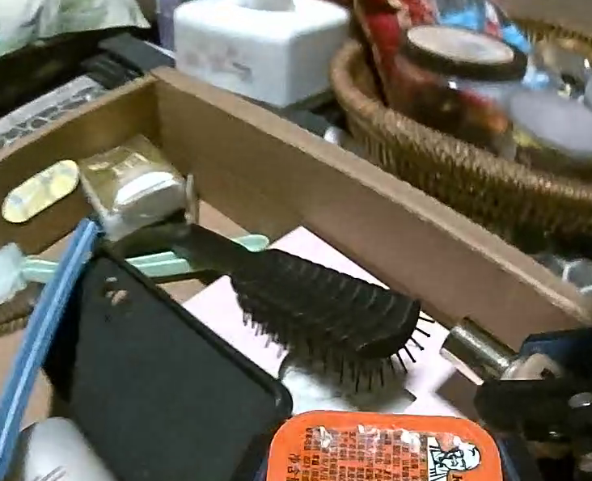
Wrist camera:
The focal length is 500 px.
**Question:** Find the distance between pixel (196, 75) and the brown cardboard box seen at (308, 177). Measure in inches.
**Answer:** approx. 11.5 in

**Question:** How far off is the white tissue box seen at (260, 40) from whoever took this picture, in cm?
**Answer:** approx. 41.2 cm

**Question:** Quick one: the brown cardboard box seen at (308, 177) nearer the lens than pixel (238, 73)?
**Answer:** yes

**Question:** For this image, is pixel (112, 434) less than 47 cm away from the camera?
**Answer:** yes

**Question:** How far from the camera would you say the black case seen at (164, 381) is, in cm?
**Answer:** approx. 19.9 cm

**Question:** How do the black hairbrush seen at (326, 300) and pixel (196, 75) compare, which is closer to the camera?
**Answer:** the black hairbrush seen at (326, 300)

